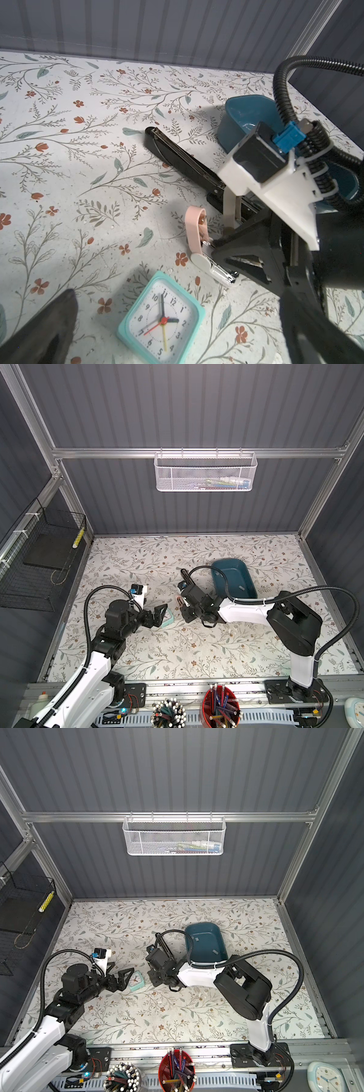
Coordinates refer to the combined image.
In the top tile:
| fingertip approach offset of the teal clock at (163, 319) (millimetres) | 53 |
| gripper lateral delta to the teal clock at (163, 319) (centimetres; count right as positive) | -1 |
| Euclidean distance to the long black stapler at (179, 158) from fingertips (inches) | 9 |
